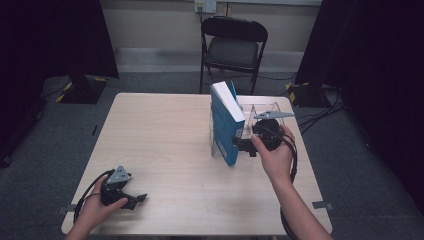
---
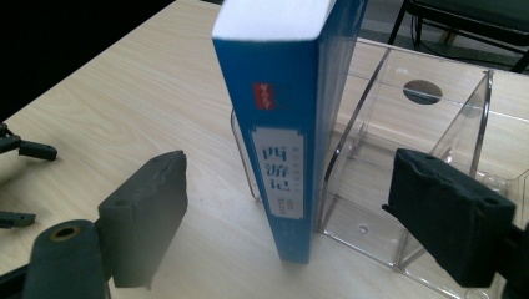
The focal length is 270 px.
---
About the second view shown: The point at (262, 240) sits 279 millimetres from the camera.
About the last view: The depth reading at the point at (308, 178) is 119 millimetres.
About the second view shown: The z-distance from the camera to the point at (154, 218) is 73 millimetres.
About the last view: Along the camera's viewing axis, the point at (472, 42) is 1319 millimetres out.
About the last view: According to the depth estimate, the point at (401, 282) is 244 millimetres from the camera.
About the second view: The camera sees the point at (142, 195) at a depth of 68 millimetres.
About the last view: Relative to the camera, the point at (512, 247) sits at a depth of 62 millimetres.
